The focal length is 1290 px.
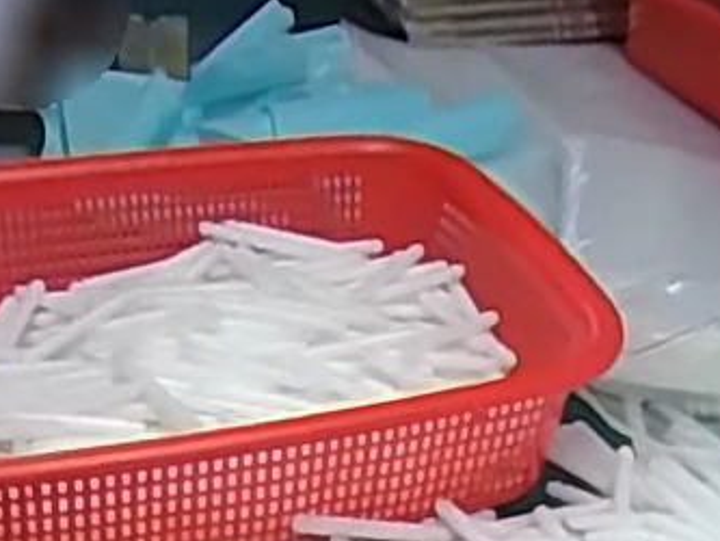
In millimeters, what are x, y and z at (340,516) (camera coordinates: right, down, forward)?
(-7, 84, 436)

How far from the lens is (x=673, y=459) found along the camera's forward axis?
48.9cm

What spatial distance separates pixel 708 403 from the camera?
52.3 cm

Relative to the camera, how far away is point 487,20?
2.839 feet

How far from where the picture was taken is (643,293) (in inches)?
19.36

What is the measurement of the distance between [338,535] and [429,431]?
48 millimetres

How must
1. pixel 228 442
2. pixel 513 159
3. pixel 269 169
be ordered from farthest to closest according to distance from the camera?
pixel 513 159, pixel 269 169, pixel 228 442

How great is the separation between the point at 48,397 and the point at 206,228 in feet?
0.41

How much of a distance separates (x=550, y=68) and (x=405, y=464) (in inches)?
18.82

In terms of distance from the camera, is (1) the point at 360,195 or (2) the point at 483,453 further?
(1) the point at 360,195

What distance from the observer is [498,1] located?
0.86 m

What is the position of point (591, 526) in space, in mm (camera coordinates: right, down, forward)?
(81, 90, 450)

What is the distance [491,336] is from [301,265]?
0.09 meters

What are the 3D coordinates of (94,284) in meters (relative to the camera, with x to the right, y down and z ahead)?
(-0.114, 0.006, 0.552)

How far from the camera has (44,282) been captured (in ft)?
1.81

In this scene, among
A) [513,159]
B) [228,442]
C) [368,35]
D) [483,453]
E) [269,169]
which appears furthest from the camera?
[368,35]

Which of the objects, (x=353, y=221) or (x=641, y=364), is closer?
(x=641, y=364)

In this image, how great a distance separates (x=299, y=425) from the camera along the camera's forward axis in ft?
1.30

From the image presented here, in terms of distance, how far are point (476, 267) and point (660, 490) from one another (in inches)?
5.21

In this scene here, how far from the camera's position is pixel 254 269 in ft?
1.81

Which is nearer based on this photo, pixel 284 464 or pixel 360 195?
pixel 284 464

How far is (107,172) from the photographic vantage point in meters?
0.55

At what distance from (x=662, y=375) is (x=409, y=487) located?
13.5 centimetres
